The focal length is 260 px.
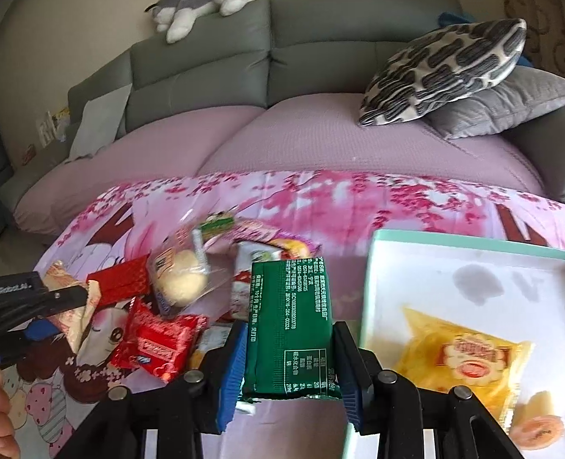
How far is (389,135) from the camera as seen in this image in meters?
0.438

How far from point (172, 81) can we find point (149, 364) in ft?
3.893

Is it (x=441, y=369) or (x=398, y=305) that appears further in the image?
(x=398, y=305)

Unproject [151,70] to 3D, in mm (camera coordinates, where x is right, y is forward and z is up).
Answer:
(-642, 1001, 809)

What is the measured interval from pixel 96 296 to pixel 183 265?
91 mm

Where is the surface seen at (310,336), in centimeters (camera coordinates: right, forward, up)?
(1.2, 10.6, -4.7)

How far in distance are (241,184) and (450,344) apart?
13.58 inches

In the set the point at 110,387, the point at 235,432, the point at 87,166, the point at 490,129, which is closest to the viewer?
the point at 235,432

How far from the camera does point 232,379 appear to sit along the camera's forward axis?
0.255ft

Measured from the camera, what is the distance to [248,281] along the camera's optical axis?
206 mm

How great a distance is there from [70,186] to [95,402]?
888 millimetres

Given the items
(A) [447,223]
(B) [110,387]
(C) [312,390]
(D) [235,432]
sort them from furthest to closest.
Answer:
(A) [447,223] → (B) [110,387] → (D) [235,432] → (C) [312,390]

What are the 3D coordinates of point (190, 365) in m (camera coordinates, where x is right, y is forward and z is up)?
(-0.072, 0.171, -0.103)

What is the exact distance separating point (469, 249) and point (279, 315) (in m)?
0.211

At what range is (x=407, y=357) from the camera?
0.138 metres

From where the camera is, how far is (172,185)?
44.7 centimetres

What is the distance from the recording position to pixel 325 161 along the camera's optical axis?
0.424m

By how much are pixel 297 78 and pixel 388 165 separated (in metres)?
0.645

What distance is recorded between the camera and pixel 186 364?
175 mm

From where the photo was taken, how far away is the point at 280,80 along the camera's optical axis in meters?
0.862

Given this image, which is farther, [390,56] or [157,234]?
[390,56]

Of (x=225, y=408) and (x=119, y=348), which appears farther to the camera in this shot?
(x=119, y=348)

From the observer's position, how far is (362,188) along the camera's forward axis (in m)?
0.335
